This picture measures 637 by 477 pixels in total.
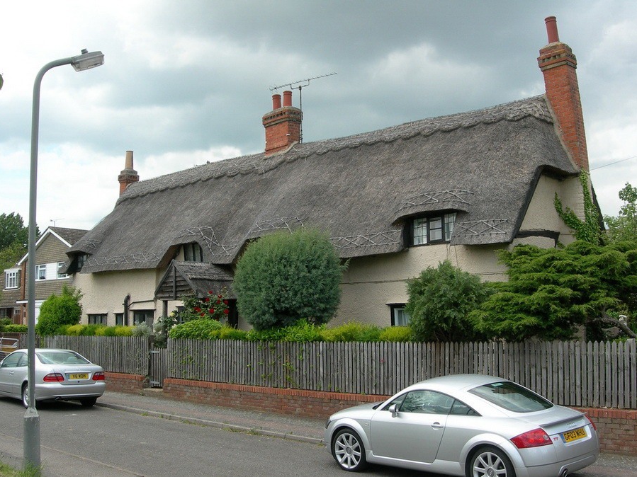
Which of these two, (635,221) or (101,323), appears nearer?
(101,323)

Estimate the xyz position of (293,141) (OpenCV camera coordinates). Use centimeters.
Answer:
(-98, -386, 2450)

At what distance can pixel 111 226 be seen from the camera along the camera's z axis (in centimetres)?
2656

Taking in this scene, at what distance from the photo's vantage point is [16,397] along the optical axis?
15828 mm

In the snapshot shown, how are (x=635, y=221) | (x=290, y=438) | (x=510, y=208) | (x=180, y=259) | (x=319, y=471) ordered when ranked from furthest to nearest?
(x=635, y=221) → (x=180, y=259) → (x=510, y=208) → (x=290, y=438) → (x=319, y=471)

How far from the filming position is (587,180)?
16.2 m

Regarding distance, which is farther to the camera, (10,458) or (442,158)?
(442,158)

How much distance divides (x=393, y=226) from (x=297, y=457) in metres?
7.35

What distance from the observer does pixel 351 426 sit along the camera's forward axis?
9.11m

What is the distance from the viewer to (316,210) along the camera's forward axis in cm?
1839

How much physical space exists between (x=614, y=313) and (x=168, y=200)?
17551mm

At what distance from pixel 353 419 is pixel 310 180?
1202cm

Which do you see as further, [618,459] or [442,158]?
[442,158]

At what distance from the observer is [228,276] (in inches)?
773

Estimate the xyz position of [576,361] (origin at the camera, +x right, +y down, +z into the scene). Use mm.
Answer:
(4331, 2064, 10416)

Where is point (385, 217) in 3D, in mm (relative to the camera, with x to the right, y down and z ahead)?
(1747, -549, 16257)

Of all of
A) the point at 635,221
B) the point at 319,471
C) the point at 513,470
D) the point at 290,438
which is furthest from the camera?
the point at 635,221

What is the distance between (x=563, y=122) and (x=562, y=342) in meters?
8.30

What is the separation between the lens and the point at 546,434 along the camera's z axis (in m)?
7.39

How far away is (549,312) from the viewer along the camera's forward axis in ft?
33.8

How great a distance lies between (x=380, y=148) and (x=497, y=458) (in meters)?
13.6

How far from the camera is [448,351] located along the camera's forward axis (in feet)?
38.9

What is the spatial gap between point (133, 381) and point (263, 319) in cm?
612
